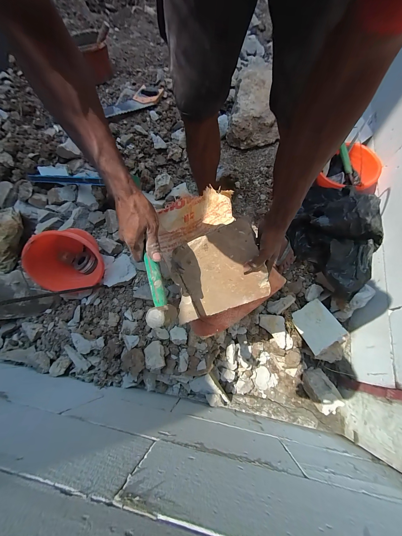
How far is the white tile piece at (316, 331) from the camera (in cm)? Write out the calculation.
Edge pixels: (305, 304), (332, 344)
Physical span ≈ 18.4 cm
Apparent span = √((332 − 305)² + (344 − 304)²) = 48 px
Focal length ≈ 210 px
Depth = focal length × physical span / apparent span = 210 × 18.4 / 48 = 80.5 cm
